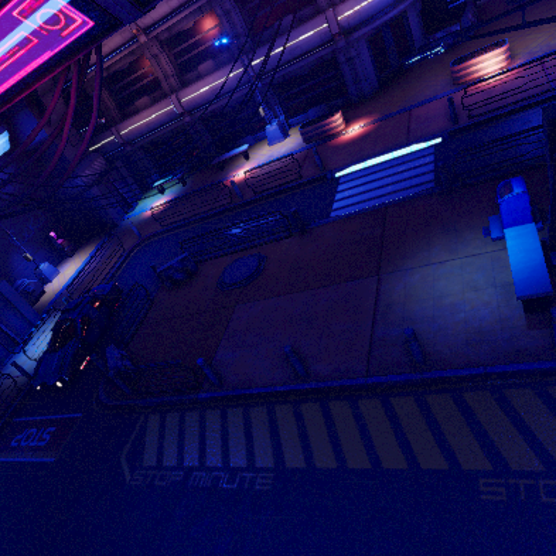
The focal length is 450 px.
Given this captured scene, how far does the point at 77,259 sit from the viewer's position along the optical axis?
2814cm

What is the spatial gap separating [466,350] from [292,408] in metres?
4.23

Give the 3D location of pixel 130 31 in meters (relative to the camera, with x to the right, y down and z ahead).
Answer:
(-8.22, -13.36, 25.87)

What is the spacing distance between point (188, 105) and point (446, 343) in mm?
22667

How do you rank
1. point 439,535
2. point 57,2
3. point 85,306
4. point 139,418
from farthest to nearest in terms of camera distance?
point 85,306 → point 139,418 → point 439,535 → point 57,2

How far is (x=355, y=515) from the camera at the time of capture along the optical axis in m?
8.39

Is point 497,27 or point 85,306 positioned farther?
point 497,27

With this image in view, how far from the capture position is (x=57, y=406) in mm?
16014

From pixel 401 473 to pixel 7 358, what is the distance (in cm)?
1982

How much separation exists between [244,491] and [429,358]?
5176 mm

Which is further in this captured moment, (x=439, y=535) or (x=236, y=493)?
(x=236, y=493)

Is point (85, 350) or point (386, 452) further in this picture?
point (85, 350)

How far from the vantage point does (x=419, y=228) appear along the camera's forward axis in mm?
14577

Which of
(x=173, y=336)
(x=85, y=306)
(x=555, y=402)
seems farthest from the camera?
(x=85, y=306)

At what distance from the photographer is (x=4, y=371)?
65.8 ft

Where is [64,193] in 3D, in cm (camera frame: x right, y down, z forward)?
(-1418, -548, 2951)

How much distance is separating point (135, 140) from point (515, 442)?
28.7 metres

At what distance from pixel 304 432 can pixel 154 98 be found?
2513 cm

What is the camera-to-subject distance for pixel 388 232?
15139 millimetres

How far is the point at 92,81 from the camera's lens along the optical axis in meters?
28.9

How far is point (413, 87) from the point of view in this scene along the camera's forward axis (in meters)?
24.3

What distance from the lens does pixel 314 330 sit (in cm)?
1289

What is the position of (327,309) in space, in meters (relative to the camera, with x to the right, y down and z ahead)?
(1.40, 0.98, 13.39)
